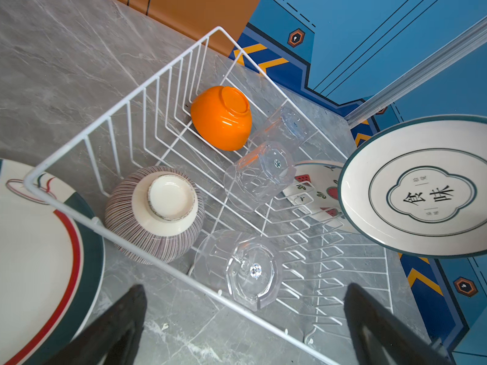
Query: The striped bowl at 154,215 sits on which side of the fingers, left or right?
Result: left
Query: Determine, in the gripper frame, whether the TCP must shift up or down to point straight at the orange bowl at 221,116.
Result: up
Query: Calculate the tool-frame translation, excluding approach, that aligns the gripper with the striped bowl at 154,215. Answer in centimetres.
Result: left: 9.0, then down: 3.4
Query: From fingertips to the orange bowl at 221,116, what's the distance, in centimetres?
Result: 27.2
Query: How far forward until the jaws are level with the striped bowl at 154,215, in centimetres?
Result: 10.7
